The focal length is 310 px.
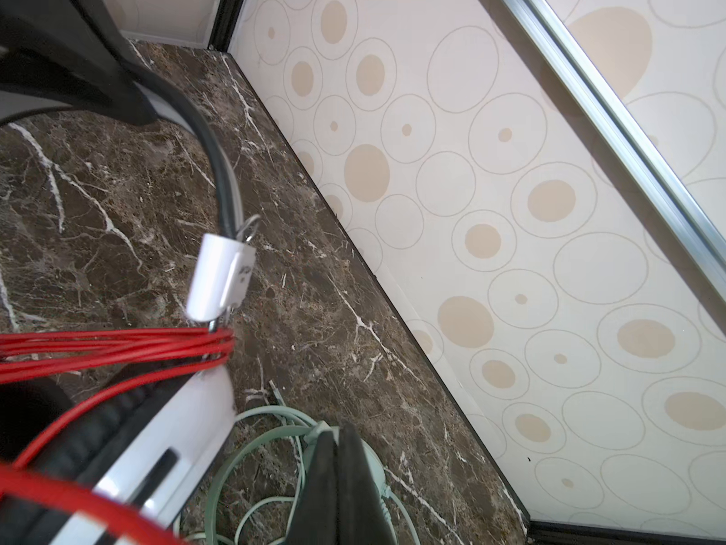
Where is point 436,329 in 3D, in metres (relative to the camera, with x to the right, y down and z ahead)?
(0.149, 0.111, 0.648)

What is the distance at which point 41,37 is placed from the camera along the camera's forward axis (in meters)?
0.089

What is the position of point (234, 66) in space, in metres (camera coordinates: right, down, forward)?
(-0.279, -0.416, 0.632)

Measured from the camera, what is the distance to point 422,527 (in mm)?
470

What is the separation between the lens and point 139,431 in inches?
4.01

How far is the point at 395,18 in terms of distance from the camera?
483 mm

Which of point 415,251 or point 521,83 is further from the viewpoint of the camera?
point 415,251

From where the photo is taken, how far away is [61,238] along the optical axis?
0.316m

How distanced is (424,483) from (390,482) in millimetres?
75

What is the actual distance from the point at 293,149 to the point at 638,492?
2.829 ft

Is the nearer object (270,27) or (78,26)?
(78,26)

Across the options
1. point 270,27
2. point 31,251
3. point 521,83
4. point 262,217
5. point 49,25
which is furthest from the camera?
point 270,27

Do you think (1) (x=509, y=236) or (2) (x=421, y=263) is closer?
(1) (x=509, y=236)

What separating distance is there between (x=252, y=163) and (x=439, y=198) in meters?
0.347

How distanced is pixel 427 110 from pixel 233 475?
1.825ft

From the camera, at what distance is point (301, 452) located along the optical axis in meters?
0.389

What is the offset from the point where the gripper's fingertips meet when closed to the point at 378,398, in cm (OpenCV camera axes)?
(3.3, 14.7, 42.1)

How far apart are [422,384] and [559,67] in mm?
497

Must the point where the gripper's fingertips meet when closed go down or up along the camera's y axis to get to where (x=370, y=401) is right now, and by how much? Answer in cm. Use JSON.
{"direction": "down", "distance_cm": 14.8}

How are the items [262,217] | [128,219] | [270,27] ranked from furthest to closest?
[270,27] > [262,217] > [128,219]

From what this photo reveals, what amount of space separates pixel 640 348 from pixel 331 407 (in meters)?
0.452

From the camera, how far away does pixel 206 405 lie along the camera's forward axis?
0.410 feet

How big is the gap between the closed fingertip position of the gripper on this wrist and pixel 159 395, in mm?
71

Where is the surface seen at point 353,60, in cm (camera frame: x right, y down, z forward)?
(-1.9, -35.5, 54.1)

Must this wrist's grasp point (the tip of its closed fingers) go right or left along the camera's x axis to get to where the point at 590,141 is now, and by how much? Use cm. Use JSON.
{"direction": "right", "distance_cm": 30.2}

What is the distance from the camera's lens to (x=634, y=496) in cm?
54.9

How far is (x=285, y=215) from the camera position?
0.549 m
